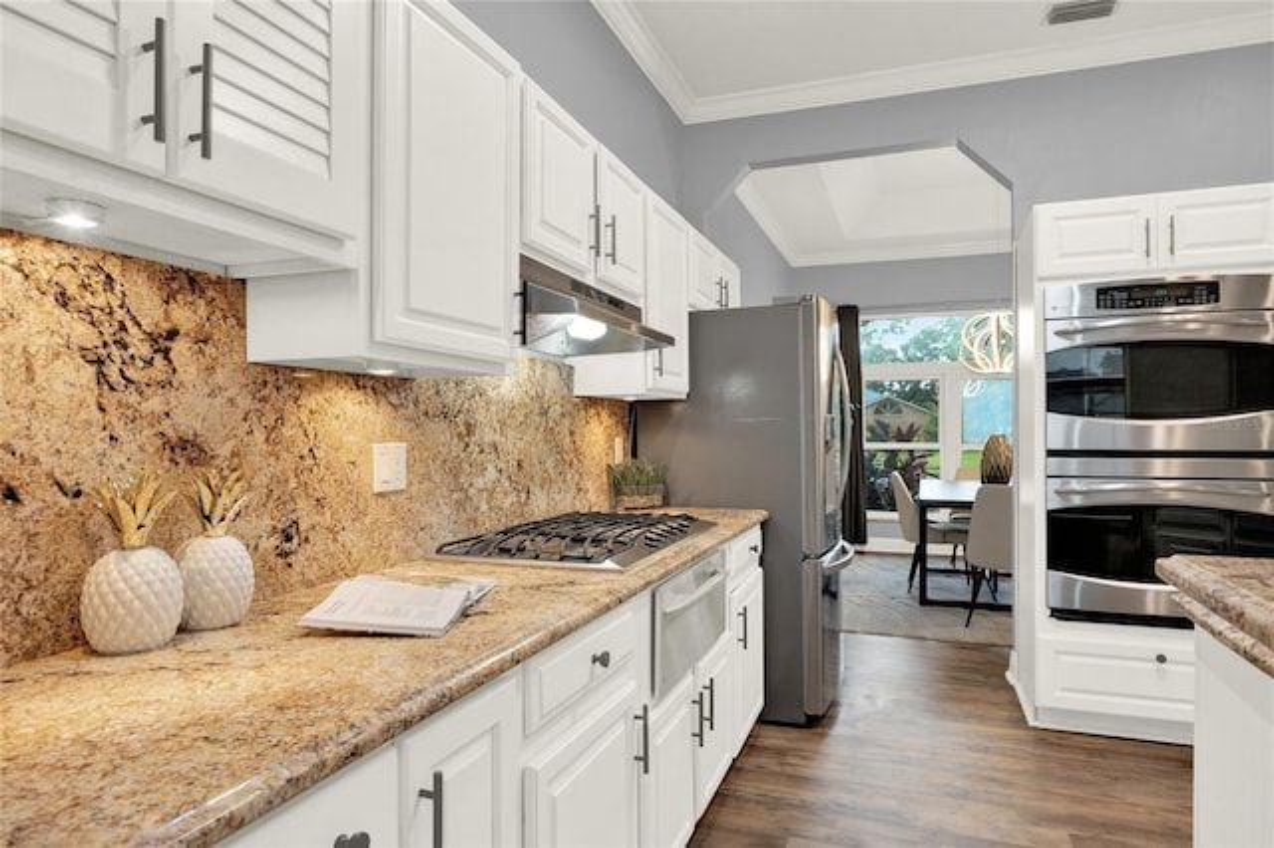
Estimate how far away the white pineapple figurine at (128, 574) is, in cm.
114.3
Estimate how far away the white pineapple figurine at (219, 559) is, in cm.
127.3
